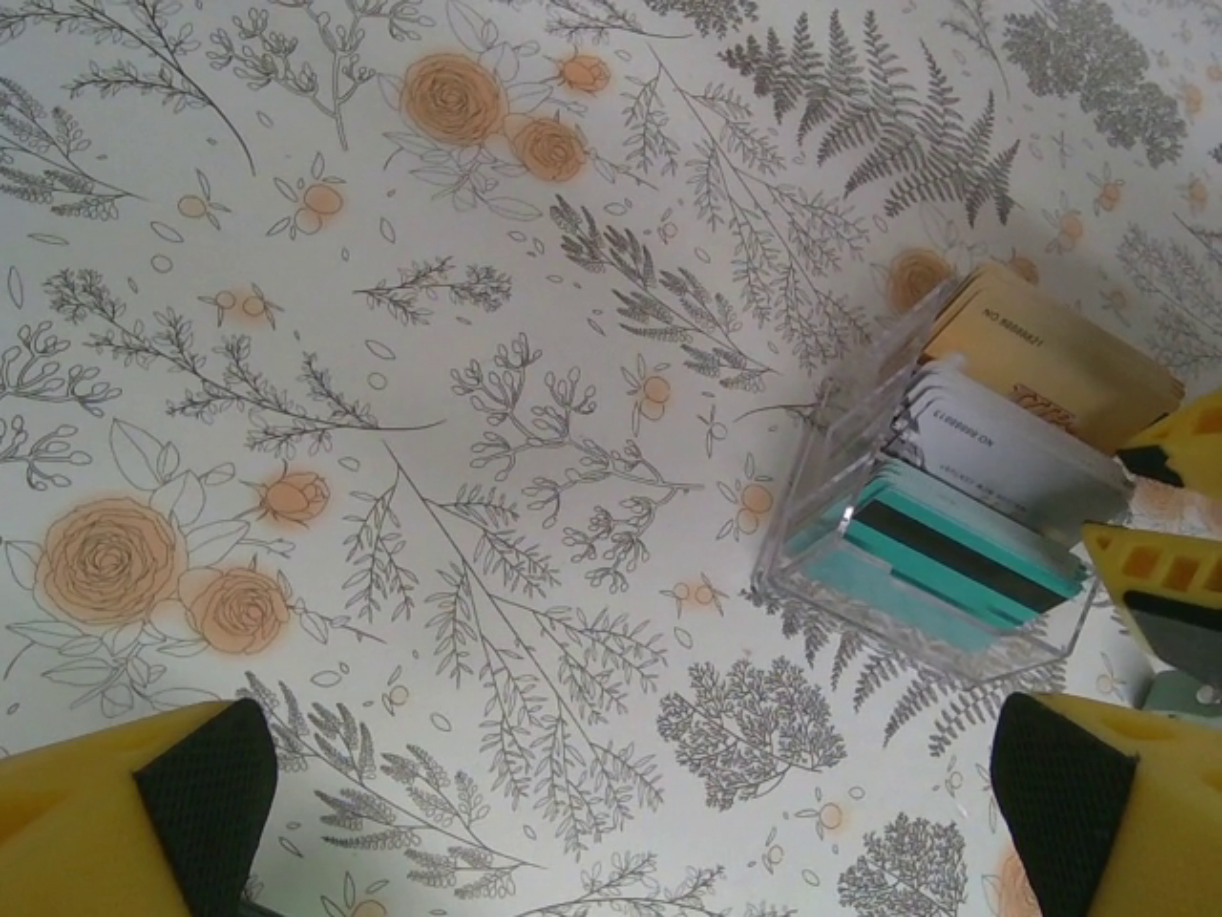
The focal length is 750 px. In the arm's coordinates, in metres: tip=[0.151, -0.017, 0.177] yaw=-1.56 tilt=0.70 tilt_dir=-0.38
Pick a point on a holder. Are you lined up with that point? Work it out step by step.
Holder: pixel (802, 545)
Spot straight below the gripper: (479, 651)
Offset right in the picture ≈ 0.108 m
Offset up in the picture ≈ 0.034 m
Picture right, in the arm's axes = (cos(yaw), sin(yaw)) = (cos(-1.56), sin(-1.56)) = (0.011, -1.000)
Picture up, in the arm's axes = (-sin(yaw), cos(yaw)) = (1.000, 0.011)
Move = offset right * picture right + offset up * picture up = 0.108 * (0.011, -1.000) + 0.034 * (1.000, 0.011) = (0.035, -0.108) m
Goal = tip + move = (0.151, -0.017) + (0.035, -0.108) = (0.186, -0.125) m
Length of the move = sqrt(0.035^2 + (-0.108)^2) = 0.114 m
Lined up (within 0.02 m)? 0.114 >= 0.02, so no
